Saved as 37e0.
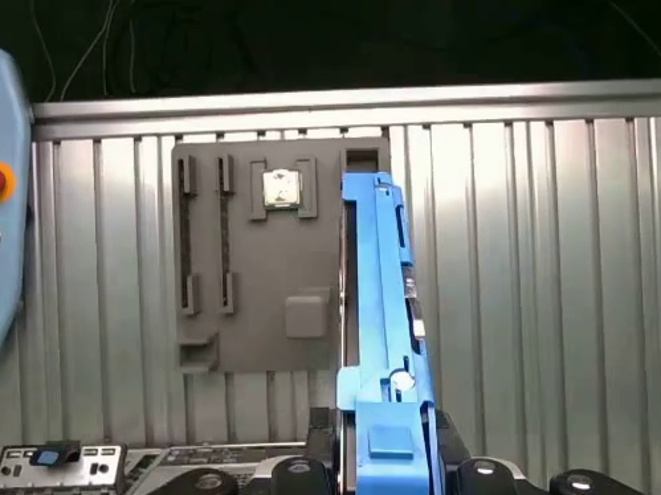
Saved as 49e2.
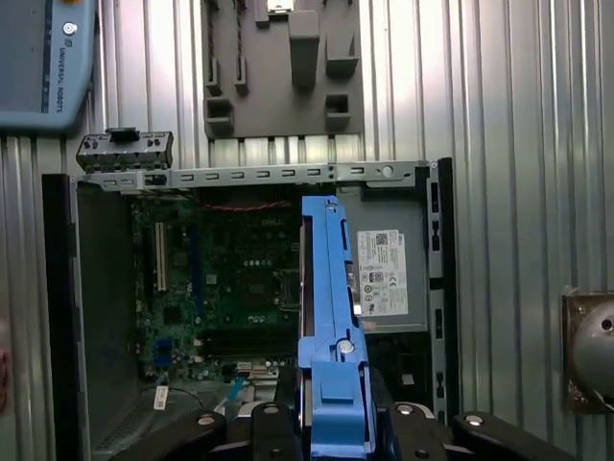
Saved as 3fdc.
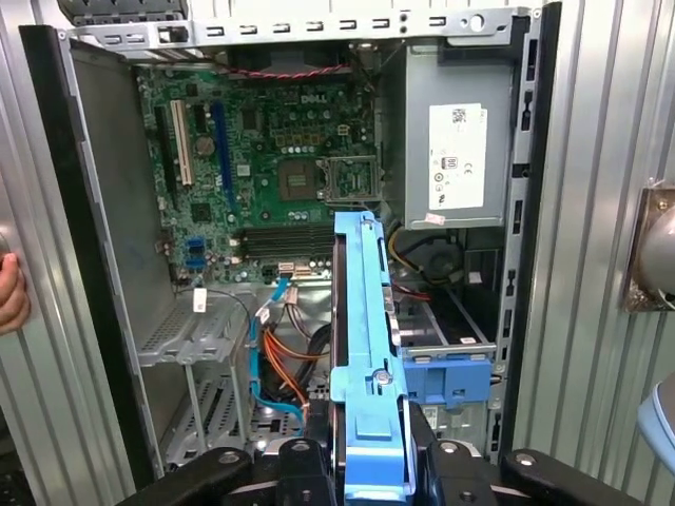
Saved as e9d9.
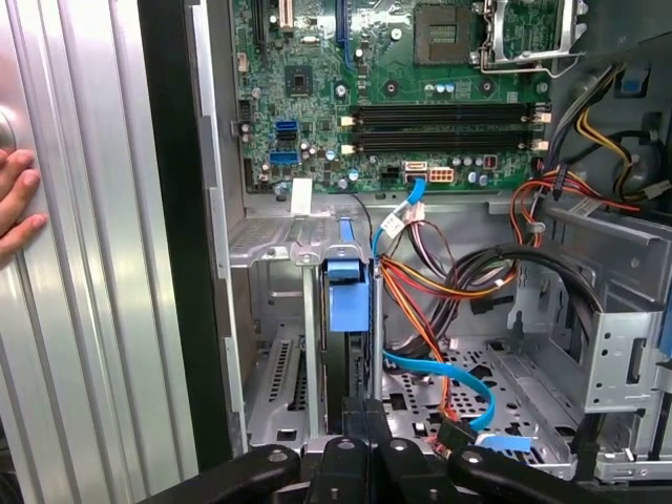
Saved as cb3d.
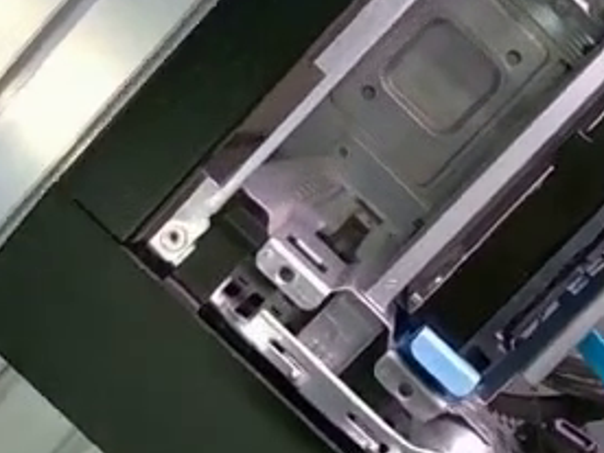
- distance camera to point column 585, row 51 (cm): 32.0
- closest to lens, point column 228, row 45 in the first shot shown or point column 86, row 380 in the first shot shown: point column 86, row 380 in the first shot shown
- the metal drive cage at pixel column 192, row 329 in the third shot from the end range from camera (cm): 42.8
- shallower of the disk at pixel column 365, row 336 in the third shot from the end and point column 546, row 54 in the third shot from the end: disk at pixel column 365, row 336 in the third shot from the end
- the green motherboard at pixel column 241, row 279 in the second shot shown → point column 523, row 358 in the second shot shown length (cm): 39.2
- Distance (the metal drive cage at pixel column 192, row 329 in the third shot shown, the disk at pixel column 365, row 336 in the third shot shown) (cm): 31.7
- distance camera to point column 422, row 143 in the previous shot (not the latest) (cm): 33.0
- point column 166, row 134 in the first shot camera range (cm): 51.1
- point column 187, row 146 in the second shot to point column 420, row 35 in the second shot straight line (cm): 34.4
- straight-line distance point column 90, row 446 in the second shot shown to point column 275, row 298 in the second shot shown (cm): 24.2
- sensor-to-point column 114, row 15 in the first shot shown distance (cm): 136.1
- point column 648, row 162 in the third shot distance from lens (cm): 48.0
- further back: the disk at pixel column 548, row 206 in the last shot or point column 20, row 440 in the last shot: point column 20, row 440 in the last shot
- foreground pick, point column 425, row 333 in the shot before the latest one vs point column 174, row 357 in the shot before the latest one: point column 425, row 333 in the shot before the latest one
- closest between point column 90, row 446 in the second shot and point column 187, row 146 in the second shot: point column 90, row 446 in the second shot
